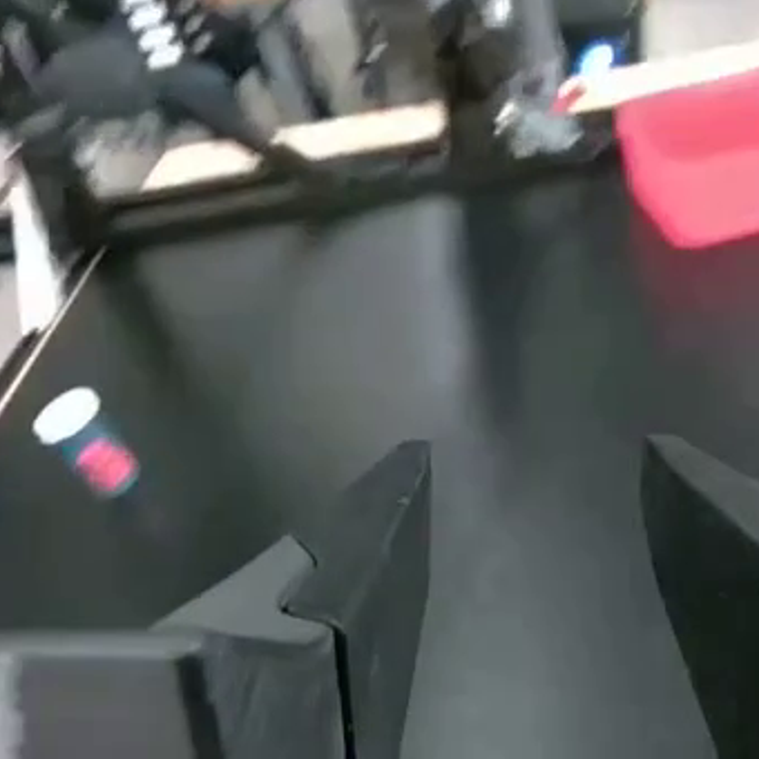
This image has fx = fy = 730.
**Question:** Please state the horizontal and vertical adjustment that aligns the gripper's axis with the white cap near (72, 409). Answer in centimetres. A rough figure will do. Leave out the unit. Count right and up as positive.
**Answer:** (-24, -11)

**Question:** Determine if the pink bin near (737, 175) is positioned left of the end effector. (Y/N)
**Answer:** N

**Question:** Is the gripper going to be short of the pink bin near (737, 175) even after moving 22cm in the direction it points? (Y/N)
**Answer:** Y

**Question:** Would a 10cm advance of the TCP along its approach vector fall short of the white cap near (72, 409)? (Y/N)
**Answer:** Y

